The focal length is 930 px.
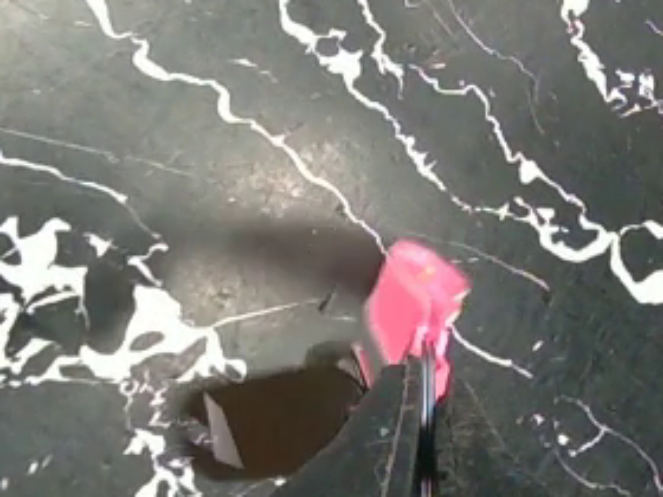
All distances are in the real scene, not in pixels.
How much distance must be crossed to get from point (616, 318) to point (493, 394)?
0.173 ft

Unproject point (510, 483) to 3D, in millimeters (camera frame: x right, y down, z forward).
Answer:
(18, 24, 94)

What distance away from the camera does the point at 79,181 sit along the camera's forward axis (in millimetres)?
243

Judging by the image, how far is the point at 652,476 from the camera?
0.327 m

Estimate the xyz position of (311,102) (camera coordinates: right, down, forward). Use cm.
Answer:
(-0.5, -4.0, 26.1)

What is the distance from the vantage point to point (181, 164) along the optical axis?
251mm

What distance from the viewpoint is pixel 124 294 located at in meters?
0.251

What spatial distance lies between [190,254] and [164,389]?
38 mm

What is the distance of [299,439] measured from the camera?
275 mm

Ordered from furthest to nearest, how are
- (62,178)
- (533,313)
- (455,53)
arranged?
(533,313)
(455,53)
(62,178)

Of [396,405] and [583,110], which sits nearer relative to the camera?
[396,405]

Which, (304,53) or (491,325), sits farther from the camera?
(491,325)

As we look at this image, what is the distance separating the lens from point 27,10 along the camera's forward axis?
0.233 meters

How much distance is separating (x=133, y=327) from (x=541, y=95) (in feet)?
0.460

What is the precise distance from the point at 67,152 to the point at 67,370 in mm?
56

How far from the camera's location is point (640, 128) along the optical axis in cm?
30.3

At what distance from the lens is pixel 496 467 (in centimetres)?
9.9

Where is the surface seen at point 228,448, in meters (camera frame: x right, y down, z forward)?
(-0.029, 0.057, 0.267)

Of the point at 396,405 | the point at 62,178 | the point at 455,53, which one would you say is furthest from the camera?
the point at 455,53

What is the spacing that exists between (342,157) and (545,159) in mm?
69

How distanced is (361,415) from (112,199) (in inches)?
5.67

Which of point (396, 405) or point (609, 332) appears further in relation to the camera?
point (609, 332)

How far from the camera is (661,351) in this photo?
32.0 cm
